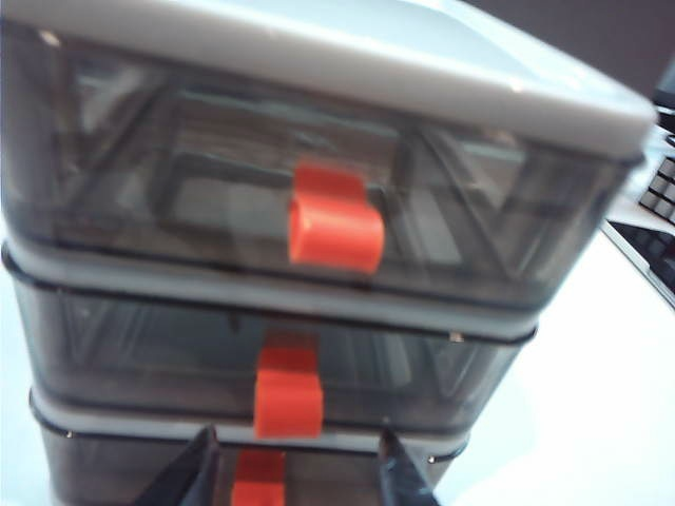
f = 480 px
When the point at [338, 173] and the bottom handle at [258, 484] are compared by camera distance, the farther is the bottom handle at [258, 484].
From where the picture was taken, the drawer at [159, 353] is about 12.3 centimeters away.
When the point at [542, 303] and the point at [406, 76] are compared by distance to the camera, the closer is the point at [406, 76].
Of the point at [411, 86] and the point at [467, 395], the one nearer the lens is the point at [411, 86].
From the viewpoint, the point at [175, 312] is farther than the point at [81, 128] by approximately 2.6 centimeters.
